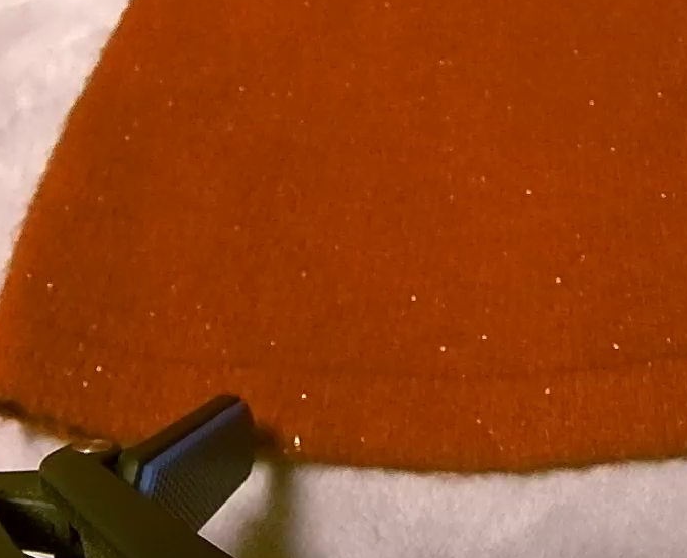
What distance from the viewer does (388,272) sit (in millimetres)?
190

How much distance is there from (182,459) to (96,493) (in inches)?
1.12

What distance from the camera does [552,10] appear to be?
21.9 cm

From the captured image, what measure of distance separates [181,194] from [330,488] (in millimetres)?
92

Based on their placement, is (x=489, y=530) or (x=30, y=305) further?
(x=30, y=305)

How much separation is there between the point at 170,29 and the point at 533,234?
0.480ft

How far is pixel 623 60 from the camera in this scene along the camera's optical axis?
0.20 metres

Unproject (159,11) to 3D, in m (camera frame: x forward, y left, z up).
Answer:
(0.253, 0.069, 0.093)

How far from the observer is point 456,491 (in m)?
0.17

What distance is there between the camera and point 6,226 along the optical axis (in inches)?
9.15

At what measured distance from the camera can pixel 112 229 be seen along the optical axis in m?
0.21

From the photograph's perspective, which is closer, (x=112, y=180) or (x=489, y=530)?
(x=489, y=530)

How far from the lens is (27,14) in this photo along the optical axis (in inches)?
11.24

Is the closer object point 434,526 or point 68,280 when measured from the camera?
point 434,526

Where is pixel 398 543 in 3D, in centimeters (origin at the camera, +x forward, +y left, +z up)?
(16.8, -1.1, -6.2)

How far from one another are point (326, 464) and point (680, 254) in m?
0.10

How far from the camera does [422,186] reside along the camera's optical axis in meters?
0.20

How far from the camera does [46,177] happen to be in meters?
0.21

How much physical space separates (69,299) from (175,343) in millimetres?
32

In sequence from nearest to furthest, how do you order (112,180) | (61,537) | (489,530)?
(61,537), (489,530), (112,180)

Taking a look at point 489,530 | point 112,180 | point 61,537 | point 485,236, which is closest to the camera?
point 61,537

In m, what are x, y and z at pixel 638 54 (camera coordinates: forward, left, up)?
(0.203, -0.086, 0.066)

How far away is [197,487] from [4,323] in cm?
9.1
